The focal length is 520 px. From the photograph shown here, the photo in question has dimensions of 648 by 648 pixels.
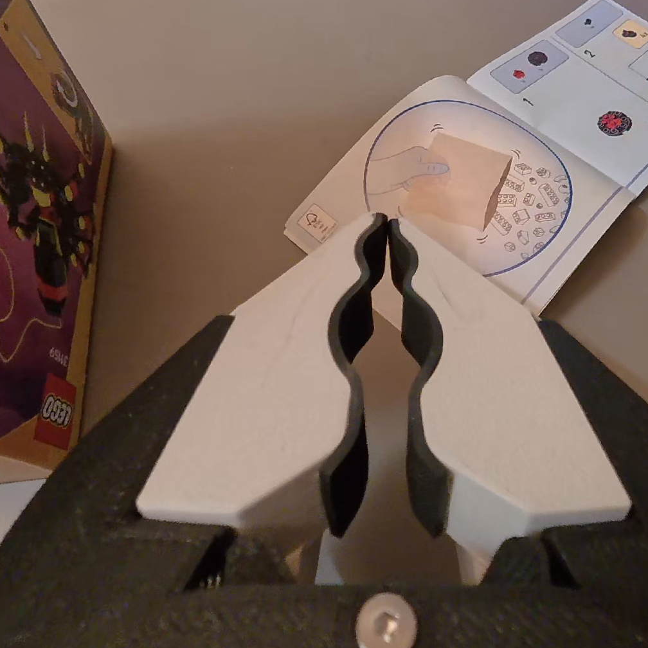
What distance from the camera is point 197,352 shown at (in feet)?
0.306

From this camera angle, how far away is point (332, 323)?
0.096m

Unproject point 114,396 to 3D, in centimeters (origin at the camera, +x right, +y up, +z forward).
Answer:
(-6.9, -2.3, 19.4)

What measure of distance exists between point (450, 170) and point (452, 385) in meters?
0.145

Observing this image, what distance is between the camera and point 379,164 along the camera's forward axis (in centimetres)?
21.0

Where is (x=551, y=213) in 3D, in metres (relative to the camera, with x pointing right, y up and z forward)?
(0.091, 0.044, 0.190)

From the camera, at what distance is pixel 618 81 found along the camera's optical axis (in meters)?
0.254

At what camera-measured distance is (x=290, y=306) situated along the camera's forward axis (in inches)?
3.99

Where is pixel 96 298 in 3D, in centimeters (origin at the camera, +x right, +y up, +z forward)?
(-8.3, 1.1, 20.8)

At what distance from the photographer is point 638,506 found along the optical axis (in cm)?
6.3

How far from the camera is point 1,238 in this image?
0.149m

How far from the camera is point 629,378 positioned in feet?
0.629

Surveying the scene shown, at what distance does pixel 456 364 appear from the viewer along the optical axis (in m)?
0.085
